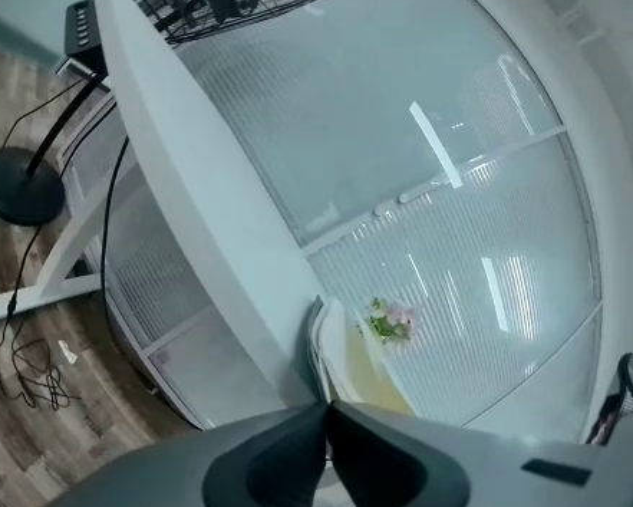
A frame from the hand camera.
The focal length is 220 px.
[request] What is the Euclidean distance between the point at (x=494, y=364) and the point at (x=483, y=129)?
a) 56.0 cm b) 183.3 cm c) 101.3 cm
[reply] c
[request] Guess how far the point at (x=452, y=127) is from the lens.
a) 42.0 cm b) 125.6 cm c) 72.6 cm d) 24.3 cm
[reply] c
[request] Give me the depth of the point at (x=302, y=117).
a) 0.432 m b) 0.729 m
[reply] b
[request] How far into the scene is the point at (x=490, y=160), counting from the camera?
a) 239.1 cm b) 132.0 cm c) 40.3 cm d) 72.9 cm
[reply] d
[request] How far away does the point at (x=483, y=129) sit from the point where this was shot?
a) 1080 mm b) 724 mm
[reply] b
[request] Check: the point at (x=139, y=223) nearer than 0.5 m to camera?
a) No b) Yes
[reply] a
